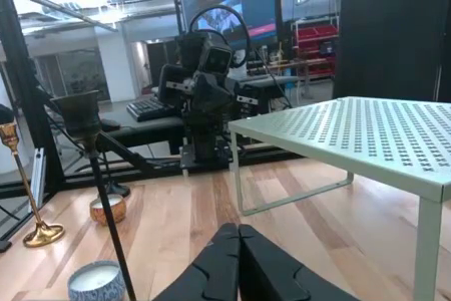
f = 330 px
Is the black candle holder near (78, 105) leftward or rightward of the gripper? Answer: left
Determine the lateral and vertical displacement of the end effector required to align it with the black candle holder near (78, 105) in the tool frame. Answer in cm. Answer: 9.9 left / 2.6 up
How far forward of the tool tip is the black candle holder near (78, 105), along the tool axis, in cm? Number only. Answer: 13.0
